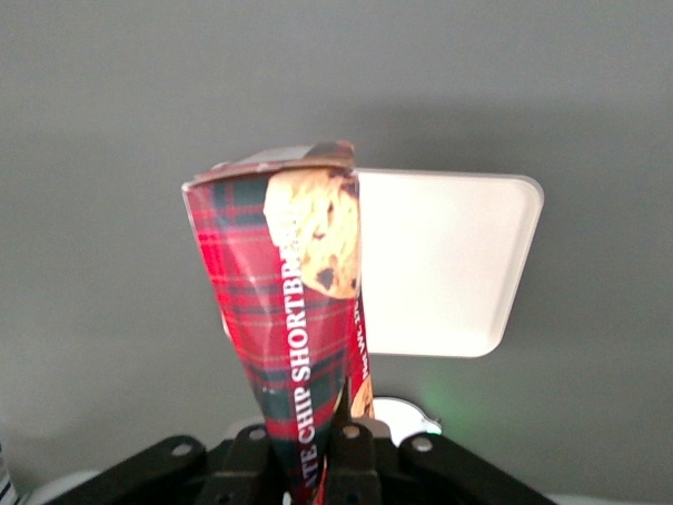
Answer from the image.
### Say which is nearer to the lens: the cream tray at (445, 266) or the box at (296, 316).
The box.

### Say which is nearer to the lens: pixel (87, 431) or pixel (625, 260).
Pixel (625, 260).

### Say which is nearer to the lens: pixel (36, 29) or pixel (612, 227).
Pixel (36, 29).

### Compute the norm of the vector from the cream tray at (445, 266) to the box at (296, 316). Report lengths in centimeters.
Roughly 44.7 cm in a straight line.

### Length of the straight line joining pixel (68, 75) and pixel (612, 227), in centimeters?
Approximately 60.8 cm.

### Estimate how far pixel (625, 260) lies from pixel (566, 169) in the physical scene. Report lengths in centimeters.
It comes to 14.8 cm.

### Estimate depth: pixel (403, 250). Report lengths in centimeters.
The camera is 51.5 cm from pixel (403, 250).

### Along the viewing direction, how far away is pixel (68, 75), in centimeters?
44.0 cm or so.

